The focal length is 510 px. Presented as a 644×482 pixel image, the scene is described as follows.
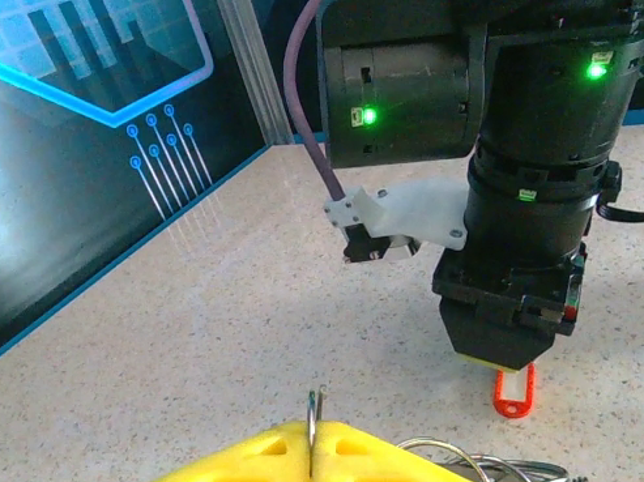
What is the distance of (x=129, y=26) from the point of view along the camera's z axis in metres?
0.690

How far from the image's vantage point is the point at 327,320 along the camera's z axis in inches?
16.85

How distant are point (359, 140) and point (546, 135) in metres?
0.075

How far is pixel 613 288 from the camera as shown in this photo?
371mm

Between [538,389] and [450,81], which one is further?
[538,389]

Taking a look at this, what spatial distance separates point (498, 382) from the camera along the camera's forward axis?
31.4cm

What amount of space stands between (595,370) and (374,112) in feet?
0.763

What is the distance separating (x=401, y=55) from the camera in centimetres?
18.9

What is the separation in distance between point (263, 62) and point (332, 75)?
0.710 m

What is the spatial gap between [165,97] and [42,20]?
0.186 m

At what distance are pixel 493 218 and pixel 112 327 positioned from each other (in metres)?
0.418

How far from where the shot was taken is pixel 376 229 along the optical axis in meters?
0.280

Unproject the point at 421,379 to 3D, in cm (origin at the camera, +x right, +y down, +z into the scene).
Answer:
(6.8, 9.5, 34.7)

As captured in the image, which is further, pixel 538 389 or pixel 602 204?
pixel 538 389

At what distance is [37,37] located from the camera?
0.591 m

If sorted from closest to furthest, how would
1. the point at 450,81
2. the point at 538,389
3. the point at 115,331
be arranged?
the point at 450,81 < the point at 538,389 < the point at 115,331

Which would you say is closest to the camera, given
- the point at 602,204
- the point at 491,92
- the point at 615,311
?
the point at 491,92

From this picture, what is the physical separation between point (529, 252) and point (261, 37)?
713 millimetres

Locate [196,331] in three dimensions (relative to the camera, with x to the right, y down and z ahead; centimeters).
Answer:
(-11.7, 8.4, 46.7)

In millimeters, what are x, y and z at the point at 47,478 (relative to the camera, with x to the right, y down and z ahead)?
(-202, 175, 358)

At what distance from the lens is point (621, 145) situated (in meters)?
0.546

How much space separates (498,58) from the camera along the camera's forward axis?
0.656ft

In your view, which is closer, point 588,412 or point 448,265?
point 448,265
